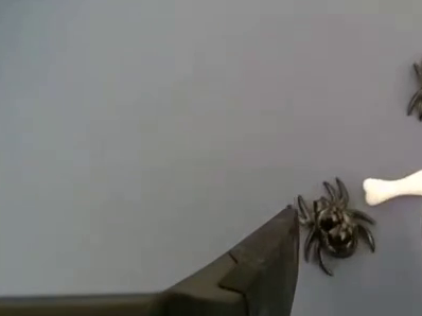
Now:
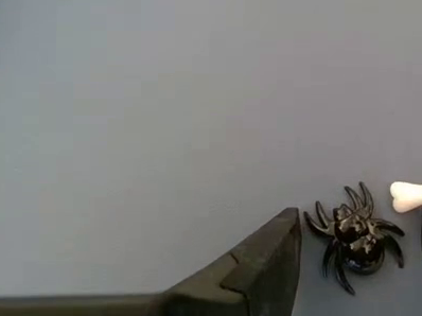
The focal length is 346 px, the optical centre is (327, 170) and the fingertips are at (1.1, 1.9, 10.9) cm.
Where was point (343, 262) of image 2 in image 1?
[320, 247]
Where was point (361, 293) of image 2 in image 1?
[339, 274]
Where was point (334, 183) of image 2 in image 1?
[313, 180]
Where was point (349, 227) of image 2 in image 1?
[327, 217]
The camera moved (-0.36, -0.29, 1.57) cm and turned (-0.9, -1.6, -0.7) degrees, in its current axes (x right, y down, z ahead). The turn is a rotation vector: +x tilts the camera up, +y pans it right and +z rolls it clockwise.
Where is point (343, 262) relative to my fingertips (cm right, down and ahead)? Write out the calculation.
In image 1: (320, 247)
Lens distortion: small
Corrected for the turn = (320, 247) rotated by (0.9, 1.6, 0.7) degrees = (329, 241)
Disparity in y = 241 - 262 = -21 px
Pixels from centre = 241 - 170 = 71 px
Depth = (focal length * move down - pixels from centre * move ahead) / disparity = (346 * (-0.29) - 71 * 1.57) / (-21) = (-100.34 - 111.47) / (-21) = -211.81 / (-21) = 10.1 cm
Right of the camera = (x - centre x) * depth / focal length = (343 - 327) * 10.1 / 346 = 0.5 cm
Down from the camera = (y - centre y) * depth / focal length = (262 - 170) * 10.1 / 346 = 2.7 cm
Offset = (right, down, depth) - fingertips = (0.5, 2.7, 10.1) - (1.1, 1.9, 10.9) = (-0.6, 0.8, -0.8) cm
Between the fingers? yes
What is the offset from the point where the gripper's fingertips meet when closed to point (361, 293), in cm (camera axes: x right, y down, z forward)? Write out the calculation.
In image 1: (339, 274)
Lens distortion: small
Corrected for the turn = (339, 274) rotated by (0.9, 1.6, 0.7) degrees = (347, 268)
Disparity in y = 268 - 293 = -25 px
Pixels from centre = 268 - 170 = 98 px
Depth = (focal length * move down - pixels from centre * move ahead) / disparity = (346 * (-0.29) - 98 * 1.57) / (-25) = (-100.34 - 153.86) / (-25) = -254.2 / (-25) = 10.2 cm
Right of the camera = (x - centre x) * depth / focal length = (361 - 327) * 10.2 / 346 = 1.0 cm
Down from the camera = (y - centre y) * depth / focal length = (293 - 170) * 10.2 / 346 = 3.6 cm
Offset = (right, down, depth) - fingertips = (1.0, 3.6, 10.2) - (1.1, 1.9, 10.9) = (-0.1, 1.7, -0.7) cm
Between the fingers? maybe
